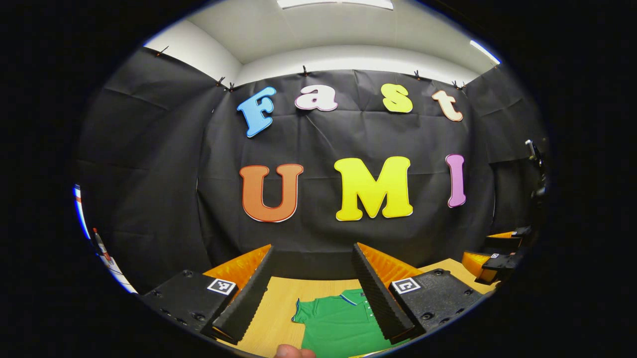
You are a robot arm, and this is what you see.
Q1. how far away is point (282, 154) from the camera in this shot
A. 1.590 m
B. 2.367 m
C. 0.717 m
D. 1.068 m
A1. C.

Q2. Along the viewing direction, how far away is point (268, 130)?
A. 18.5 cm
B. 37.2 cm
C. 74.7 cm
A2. C.

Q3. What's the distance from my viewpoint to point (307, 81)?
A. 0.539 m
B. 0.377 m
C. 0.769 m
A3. C.

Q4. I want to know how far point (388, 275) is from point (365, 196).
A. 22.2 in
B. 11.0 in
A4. A.

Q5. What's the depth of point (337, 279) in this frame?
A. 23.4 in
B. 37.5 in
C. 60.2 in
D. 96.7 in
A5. A.

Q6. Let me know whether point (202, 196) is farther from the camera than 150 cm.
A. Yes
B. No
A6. B.

